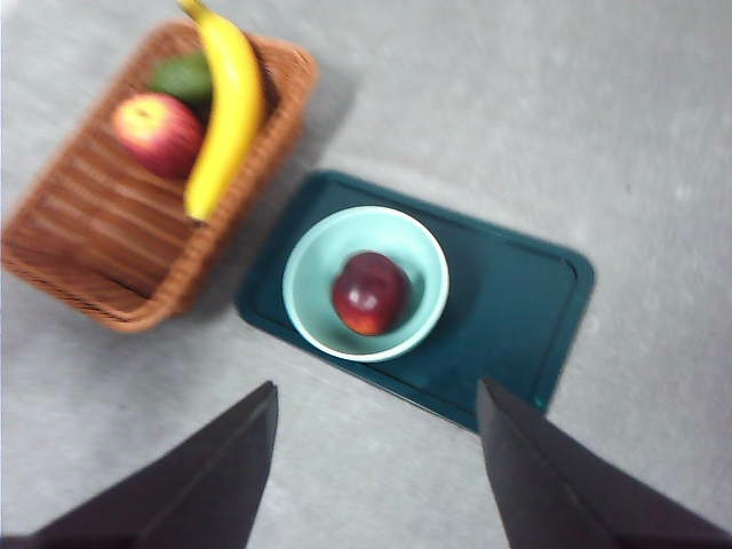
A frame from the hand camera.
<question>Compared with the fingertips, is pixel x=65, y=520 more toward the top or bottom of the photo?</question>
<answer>bottom</answer>
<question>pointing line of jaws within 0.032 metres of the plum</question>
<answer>no</answer>
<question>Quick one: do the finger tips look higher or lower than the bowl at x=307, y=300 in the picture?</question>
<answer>lower</answer>
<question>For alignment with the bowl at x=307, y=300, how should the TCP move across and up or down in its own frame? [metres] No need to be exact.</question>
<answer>left 0.05 metres, then down 0.09 metres</answer>
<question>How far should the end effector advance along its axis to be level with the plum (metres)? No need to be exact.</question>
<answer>~0.24 metres</answer>
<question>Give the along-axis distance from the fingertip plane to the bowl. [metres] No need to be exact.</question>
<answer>~0.26 metres</answer>
